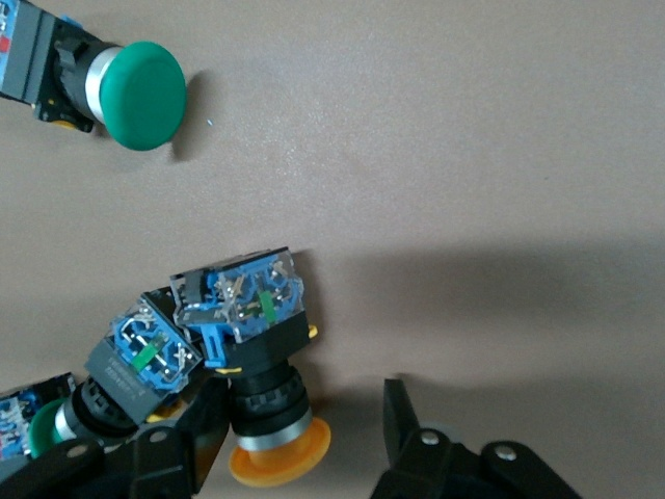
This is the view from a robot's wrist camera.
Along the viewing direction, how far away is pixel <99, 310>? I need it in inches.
approximately 7.2 inches
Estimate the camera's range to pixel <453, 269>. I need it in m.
approximately 0.153 meters
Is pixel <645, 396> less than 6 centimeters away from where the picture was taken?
nope
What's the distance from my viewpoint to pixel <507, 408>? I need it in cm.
approximately 15.4 centimeters
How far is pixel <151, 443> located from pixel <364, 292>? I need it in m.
approximately 0.088 meters
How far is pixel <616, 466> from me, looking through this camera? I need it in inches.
approximately 5.8 inches
